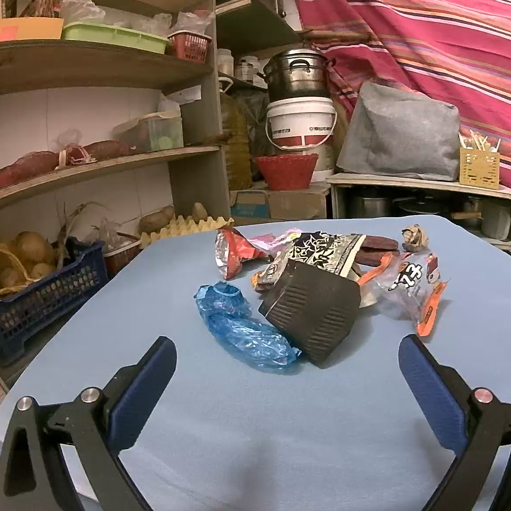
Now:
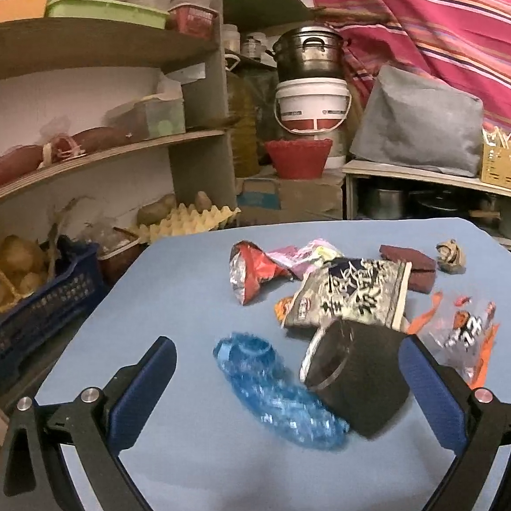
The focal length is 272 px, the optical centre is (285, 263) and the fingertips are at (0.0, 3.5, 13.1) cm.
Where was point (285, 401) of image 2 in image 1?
[248, 331]
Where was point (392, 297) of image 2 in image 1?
[342, 255]
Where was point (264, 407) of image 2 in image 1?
[231, 338]
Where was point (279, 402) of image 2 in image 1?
[243, 331]
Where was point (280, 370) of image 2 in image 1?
[247, 312]
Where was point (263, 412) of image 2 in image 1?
[230, 342]
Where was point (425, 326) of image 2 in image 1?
[374, 278]
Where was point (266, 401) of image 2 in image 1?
[233, 331]
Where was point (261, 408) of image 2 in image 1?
[229, 338]
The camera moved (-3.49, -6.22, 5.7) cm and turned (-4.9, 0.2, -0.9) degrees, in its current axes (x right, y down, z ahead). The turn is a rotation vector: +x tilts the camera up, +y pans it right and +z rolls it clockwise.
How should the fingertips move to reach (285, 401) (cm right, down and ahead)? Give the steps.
Match in image 1: (248, 331)
Lens distortion: too large to triangulate
Depth ≈ 17.6 cm
Right of the camera ≈ 0.0 cm
Down from the camera ≈ 9.9 cm
Offset = (right, down, depth) - fingertips = (0.0, 9.9, 17.6) - (0.0, 3.5, 13.1) = (0.0, 6.4, 4.5) cm
Would the fingertips close on that exact spot? no
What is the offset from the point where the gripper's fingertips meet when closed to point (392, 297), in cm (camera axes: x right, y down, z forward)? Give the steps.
Match in image 1: (342, 255)
Lens distortion: small
Corrected for the turn = (342, 255) rotated by (4.9, -0.2, 0.9) degrees = (342, 233)
Parallax in y = 233 - 297 = -64 px
Pixels from centre = 233 - 263 = -30 px
Depth = (focal length * move down - pixels from centre * move ahead) / parallax = (272 * (-6.22) - (-30) * 5.7) / (-64) = (-1691.84 - (-171)) / (-64) = -1520.84 / (-64) = 23.8 cm
Right of the camera ≈ 9.9 cm
Down from the camera ≈ 3.2 cm
Offset = (right, down, depth) - fingertips = (9.9, 3.2, 23.8) - (0.0, 3.5, 13.1) = (9.9, -0.3, 10.7) cm
Would the fingertips close on that exact spot? no
